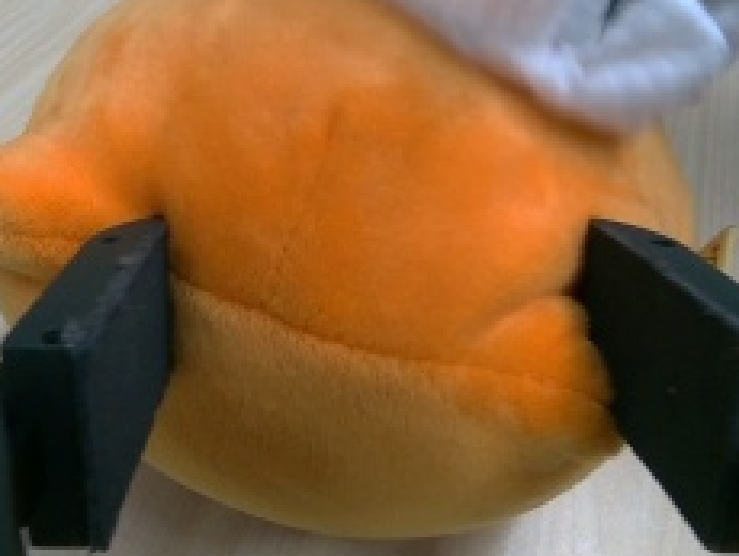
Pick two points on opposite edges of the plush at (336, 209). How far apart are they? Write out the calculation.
Actual size ≈ 7.7 cm
Edge pixels: (183, 480), (435, 36)
Size in pixels = √((435 - 183)² + (480 - 36)²) = 511 px
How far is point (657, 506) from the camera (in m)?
0.157
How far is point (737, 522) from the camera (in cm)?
7.1
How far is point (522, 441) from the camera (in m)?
0.086
